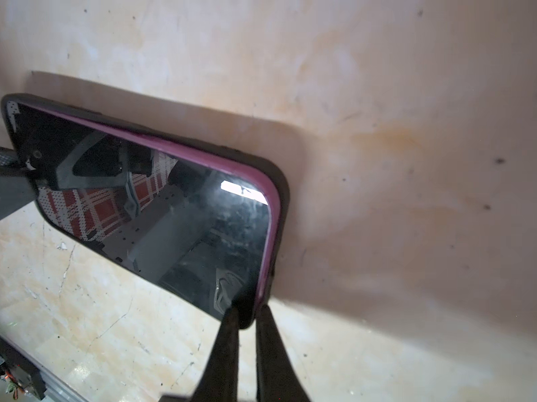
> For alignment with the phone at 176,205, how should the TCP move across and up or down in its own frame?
Left by 1.0 inches, up by 1.8 inches.
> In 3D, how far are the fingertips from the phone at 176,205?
2.1 inches.
